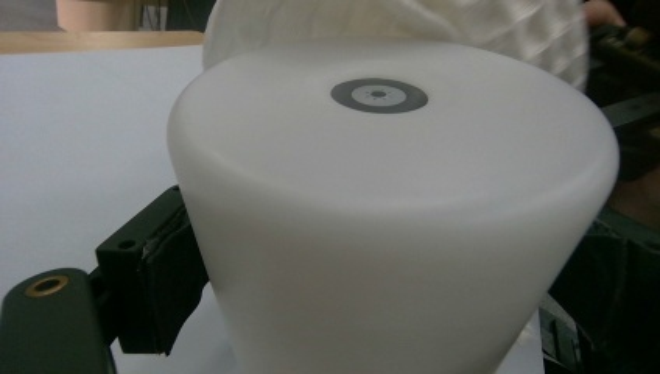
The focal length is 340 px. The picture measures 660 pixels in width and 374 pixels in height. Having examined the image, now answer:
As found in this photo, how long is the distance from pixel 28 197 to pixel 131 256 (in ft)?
0.629

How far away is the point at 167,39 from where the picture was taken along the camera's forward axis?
473mm

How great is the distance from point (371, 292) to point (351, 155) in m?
0.020

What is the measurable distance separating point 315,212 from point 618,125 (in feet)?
0.472

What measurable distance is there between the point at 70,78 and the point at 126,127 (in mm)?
87

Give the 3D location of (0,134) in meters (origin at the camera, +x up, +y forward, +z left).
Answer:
(0.036, 0.228, 0.223)

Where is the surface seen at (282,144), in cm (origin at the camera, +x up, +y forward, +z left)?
(0.7, 5.4, 0.8)

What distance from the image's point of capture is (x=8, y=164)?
0.211 m

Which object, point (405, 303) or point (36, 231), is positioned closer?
point (405, 303)

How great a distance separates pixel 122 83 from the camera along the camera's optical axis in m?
0.330

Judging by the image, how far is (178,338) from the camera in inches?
6.60

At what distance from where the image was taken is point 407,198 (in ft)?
0.147

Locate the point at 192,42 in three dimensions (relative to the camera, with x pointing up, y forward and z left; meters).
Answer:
(0.210, 0.490, 0.201)

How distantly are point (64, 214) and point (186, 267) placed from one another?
17.0 cm

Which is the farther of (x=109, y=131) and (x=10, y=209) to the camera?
(x=109, y=131)

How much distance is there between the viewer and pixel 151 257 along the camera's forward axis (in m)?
0.070

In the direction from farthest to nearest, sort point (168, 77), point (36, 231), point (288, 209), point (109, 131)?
1. point (168, 77)
2. point (109, 131)
3. point (36, 231)
4. point (288, 209)

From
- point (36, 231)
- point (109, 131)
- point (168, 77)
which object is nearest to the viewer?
point (36, 231)

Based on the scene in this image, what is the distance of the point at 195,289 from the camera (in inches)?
3.30

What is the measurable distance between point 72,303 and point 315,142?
5.3 cm

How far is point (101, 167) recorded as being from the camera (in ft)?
0.776

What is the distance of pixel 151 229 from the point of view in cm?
7.3

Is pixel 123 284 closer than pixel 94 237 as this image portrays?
Yes
